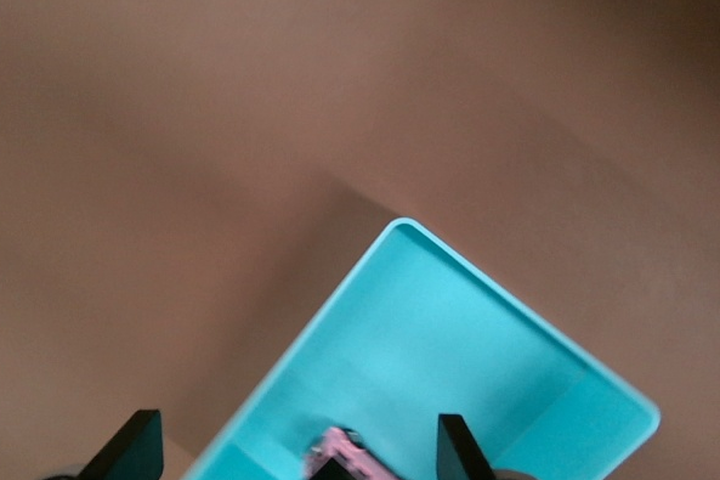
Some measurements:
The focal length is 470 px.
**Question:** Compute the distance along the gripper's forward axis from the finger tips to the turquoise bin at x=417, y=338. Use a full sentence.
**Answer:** Projected onto the approach axis, the distance from the fingertips to the turquoise bin at x=417, y=338 comes to 28.1 cm.

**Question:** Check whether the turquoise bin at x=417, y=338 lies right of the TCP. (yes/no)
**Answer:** Yes.

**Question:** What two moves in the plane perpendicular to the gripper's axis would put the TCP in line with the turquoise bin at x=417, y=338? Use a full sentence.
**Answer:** Aligning the claw with the turquoise bin at x=417, y=338 in gripper coordinates takes 9.3 cm right and 5.6 cm down.

